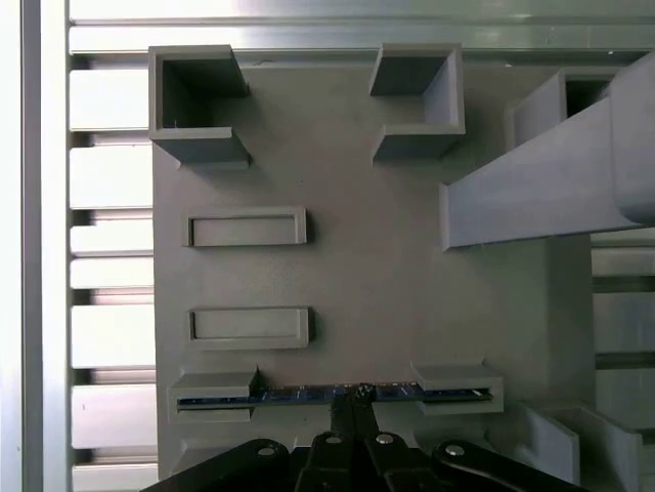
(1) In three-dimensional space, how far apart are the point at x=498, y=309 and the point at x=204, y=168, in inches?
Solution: About 6.3in
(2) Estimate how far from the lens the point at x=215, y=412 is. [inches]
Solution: About 6.8in
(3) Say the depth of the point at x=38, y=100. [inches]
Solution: About 8.0in
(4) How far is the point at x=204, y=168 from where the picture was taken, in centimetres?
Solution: About 19.7cm
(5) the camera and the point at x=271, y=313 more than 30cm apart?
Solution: No
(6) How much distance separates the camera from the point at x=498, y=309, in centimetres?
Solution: About 20.0cm
